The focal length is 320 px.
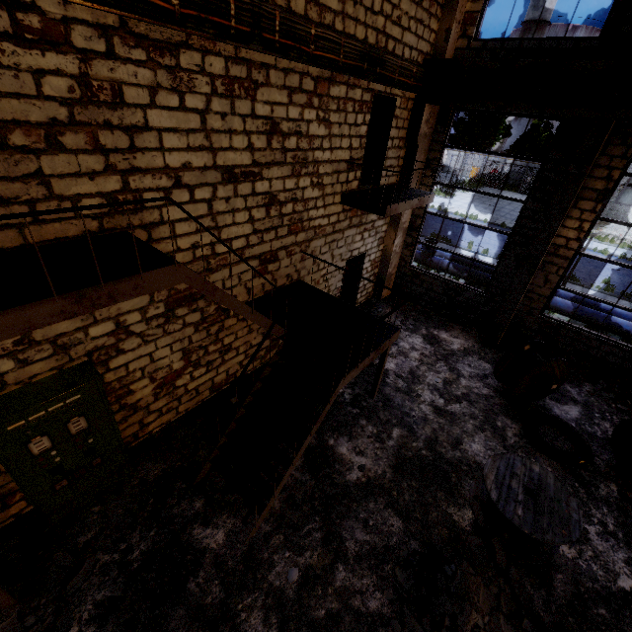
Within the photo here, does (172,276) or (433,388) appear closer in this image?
(172,276)

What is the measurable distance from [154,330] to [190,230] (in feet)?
6.20

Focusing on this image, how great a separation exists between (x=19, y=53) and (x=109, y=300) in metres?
2.57

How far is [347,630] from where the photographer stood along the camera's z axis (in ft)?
14.6

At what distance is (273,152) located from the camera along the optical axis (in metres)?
6.04

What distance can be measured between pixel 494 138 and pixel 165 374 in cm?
5967

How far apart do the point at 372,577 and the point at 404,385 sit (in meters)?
4.57

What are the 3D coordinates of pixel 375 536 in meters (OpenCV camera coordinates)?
(1.02, 3.77, 5.40)

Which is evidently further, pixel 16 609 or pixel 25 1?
pixel 16 609

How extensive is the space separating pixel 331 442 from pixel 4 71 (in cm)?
729

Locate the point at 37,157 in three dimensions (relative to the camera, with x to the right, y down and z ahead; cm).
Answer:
(-315, -179, 356)

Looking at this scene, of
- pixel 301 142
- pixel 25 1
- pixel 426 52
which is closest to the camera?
pixel 25 1

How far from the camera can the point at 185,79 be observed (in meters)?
4.38

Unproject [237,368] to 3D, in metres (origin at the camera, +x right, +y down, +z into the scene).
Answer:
(-1.98, 1.33, 7.98)

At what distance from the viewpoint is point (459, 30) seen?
8609mm

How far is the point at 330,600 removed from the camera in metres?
4.69

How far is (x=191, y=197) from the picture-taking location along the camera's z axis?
516 cm

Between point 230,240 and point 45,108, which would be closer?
point 45,108

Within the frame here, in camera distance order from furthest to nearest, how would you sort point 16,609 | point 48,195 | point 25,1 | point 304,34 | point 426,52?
1. point 426,52
2. point 304,34
3. point 16,609
4. point 48,195
5. point 25,1

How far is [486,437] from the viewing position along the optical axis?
24.4ft

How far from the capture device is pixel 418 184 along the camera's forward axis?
35.1 feet

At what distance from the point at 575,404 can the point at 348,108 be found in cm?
965

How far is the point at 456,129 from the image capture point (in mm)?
50750
